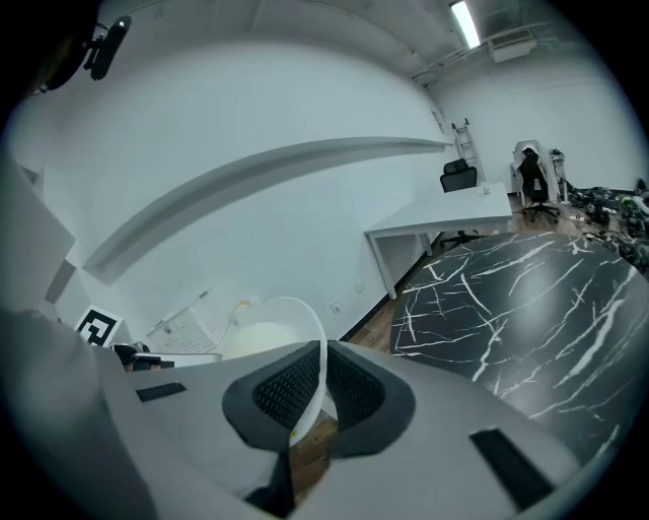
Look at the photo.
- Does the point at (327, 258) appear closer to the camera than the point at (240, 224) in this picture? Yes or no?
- no
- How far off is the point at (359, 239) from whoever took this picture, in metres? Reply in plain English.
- Roughly 1.20 m.
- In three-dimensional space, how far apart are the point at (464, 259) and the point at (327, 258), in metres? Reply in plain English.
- Close to 0.80 m.
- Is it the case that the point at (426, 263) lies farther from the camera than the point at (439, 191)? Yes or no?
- no
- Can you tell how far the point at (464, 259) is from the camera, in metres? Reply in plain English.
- Estimated at 0.41 m.
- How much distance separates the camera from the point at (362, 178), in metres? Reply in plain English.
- 1.20 m, roughly.
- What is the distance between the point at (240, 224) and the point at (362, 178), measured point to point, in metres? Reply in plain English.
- 1.04 m or so.
